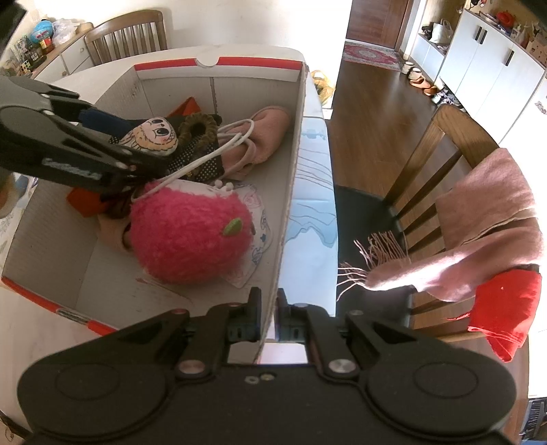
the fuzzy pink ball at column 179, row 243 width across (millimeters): 63
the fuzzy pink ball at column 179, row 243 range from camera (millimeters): 154
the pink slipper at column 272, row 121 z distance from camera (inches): 9.9
